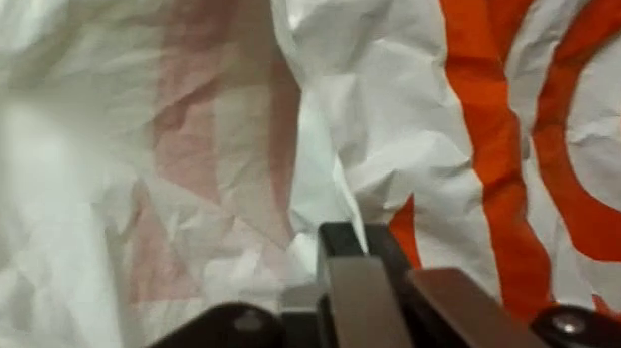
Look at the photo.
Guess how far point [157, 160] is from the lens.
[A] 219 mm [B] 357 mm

[A]

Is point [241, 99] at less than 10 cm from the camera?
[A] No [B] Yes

[A]

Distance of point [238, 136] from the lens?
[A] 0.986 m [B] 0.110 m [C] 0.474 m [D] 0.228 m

[D]

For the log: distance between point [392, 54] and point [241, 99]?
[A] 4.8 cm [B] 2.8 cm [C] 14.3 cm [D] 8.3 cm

[A]

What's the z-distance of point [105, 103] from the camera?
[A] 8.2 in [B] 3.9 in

[A]

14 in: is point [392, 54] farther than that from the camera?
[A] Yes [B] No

[B]

